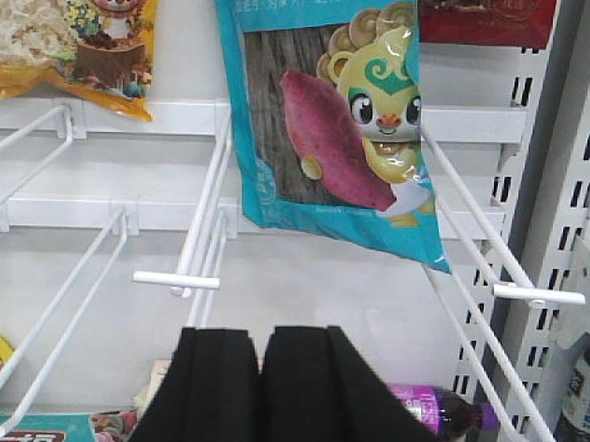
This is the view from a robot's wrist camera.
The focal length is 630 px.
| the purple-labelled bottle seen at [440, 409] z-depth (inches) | 27.4 |
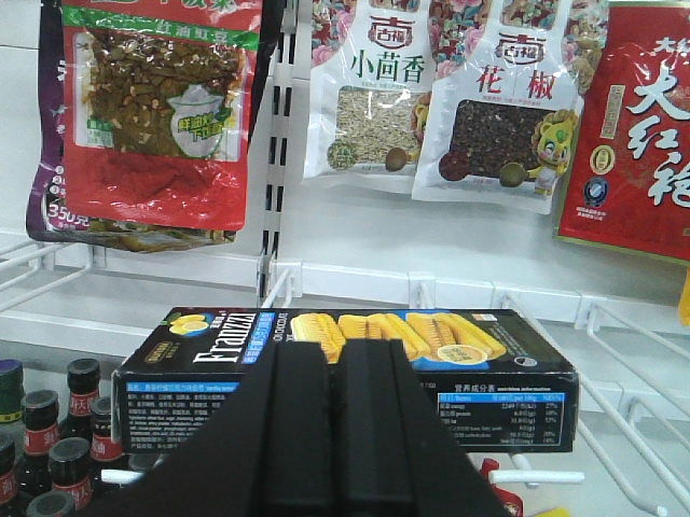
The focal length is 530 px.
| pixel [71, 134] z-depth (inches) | 17.1 |
